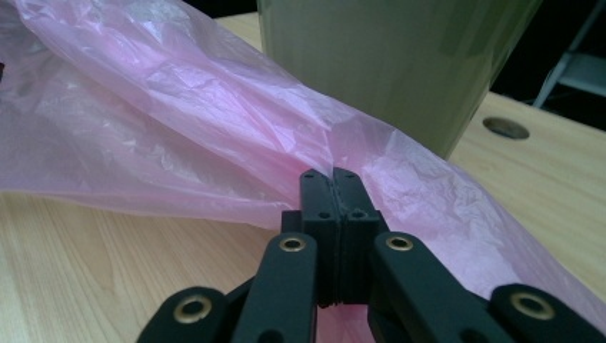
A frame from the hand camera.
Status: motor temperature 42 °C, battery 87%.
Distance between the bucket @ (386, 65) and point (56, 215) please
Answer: 24.5 centimeters
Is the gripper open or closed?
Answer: Closed, pinching thin plastic
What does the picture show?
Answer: A black gripper is pinching a sheet or bag of thin pink plastic over a light wooden table, with a greyish-green container behind it.
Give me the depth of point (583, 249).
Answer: 22.1 centimeters
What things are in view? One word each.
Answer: Gripper, plastic, container, table
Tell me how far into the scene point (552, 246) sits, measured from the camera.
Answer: 22.2 centimeters
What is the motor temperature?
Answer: 42 °C
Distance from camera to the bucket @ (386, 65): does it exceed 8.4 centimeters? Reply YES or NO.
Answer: YES
